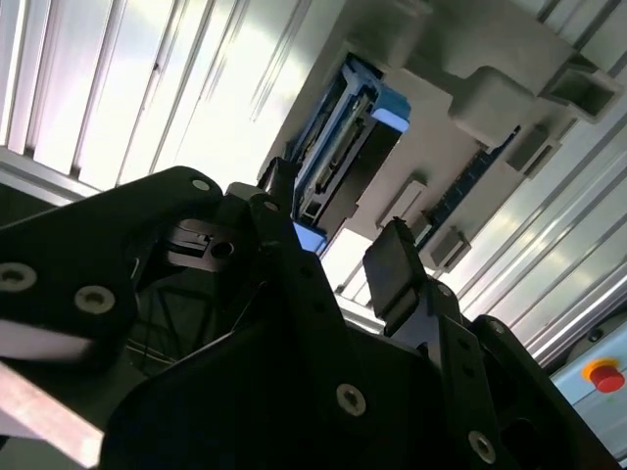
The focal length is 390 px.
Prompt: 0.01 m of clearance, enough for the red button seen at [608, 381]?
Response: no

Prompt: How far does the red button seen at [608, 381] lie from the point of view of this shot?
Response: I'd say 16.0 in.

